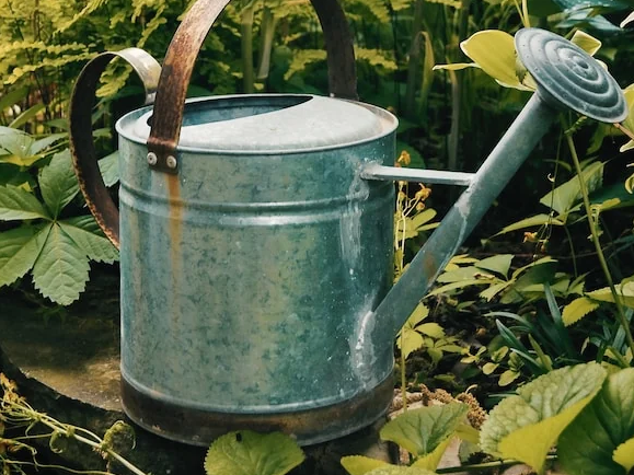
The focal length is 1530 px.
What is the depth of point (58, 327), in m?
1.41
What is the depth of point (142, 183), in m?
1.16
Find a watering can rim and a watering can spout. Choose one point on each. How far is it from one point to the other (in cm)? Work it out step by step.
Watering can rim: pixel (264, 119), depth ≈ 119.0 cm
Watering can spout: pixel (500, 165), depth ≈ 111.2 cm
Gap in the image plane ≈ 17.8 cm
Depth gap = 119.0 - 111.2 = 7.8 cm
Straight-line distance = √(gap in the image plane² + depth gap²) = √(17.8² + 7.8²) = 19.4 cm
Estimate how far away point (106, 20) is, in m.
1.58
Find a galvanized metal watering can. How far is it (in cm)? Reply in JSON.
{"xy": [280, 231], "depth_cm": 112.8}
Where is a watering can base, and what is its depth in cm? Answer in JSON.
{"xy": [262, 423], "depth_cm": 114.7}
